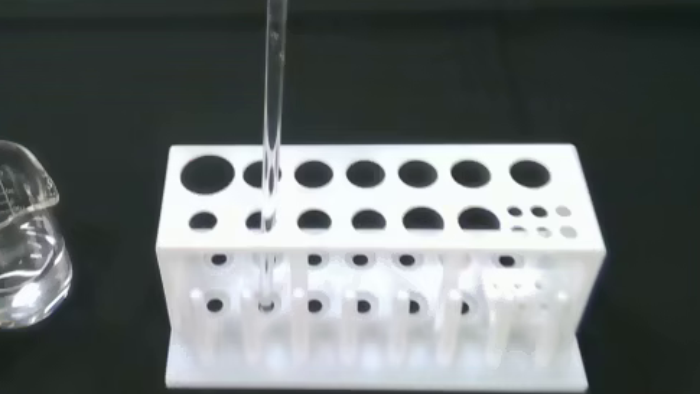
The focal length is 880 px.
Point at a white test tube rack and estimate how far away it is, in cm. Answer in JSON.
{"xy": [374, 250], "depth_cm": 45.2}
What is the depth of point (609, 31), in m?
0.69
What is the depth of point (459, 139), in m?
0.62
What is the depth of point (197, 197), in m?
0.48
